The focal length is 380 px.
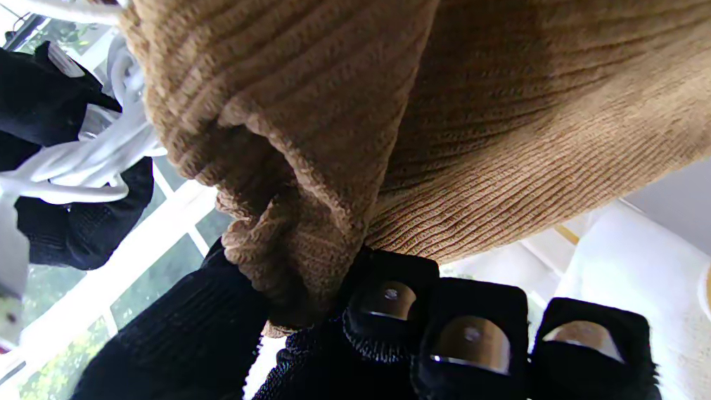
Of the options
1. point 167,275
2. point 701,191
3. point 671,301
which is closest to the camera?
point 701,191

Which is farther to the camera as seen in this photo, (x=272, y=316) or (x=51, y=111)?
(x=51, y=111)

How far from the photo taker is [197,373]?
61 millimetres

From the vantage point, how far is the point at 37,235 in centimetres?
13.9

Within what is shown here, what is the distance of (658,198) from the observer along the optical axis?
0.379m

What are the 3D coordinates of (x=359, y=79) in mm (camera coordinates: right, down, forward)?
(1, -20, 64)

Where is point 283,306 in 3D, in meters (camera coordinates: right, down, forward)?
(-0.016, 0.023, 0.084)

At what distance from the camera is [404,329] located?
0.074 meters

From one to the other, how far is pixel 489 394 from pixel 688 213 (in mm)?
420

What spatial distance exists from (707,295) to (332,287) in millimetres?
483

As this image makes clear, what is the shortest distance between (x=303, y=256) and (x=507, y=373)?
1.74 inches

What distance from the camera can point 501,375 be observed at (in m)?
0.063

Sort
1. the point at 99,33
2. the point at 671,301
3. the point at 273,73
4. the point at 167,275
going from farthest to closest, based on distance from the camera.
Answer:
the point at 99,33, the point at 167,275, the point at 671,301, the point at 273,73

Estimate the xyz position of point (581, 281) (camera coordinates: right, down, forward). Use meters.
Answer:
(0.252, 0.091, 0.418)

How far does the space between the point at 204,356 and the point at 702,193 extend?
421 mm

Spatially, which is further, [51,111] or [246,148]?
[51,111]

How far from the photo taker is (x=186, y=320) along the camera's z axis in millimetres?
67

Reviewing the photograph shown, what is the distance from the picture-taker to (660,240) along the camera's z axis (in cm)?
41.3

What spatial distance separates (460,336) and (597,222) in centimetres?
45.2

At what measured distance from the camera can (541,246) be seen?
17.49 inches

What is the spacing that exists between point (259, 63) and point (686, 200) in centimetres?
43.4

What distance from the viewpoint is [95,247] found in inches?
5.75

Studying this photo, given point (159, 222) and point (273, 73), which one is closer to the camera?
point (273, 73)
